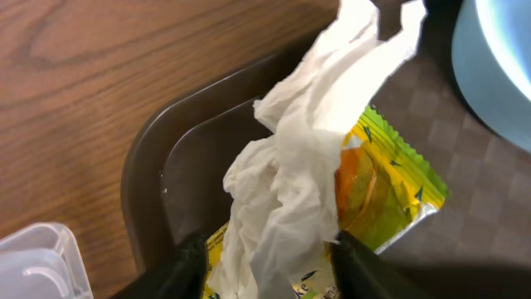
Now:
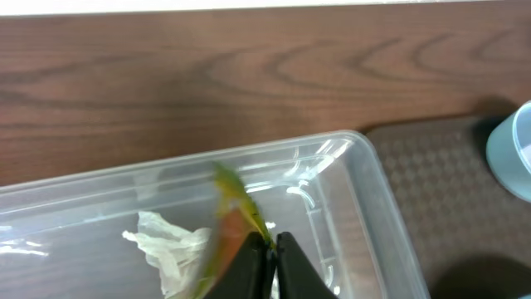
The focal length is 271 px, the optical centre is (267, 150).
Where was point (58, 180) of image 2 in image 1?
out of view
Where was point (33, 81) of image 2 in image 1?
out of view
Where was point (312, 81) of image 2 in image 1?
[85, 49]
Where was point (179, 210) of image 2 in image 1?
out of view
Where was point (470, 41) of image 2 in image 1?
out of view
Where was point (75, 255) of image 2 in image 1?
out of view
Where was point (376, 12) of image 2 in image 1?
out of view
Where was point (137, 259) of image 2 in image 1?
out of view
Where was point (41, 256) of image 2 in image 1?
out of view
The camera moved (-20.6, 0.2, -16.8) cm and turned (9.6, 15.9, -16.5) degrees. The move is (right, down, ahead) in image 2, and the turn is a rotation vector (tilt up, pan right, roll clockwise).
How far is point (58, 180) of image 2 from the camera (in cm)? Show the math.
Match in image 1: out of view, so can't triangulate
Depth by eye ≈ 24.0 cm
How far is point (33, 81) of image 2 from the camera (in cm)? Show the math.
Match in image 1: out of view, so can't triangulate
Depth by eye ≈ 27.2 cm
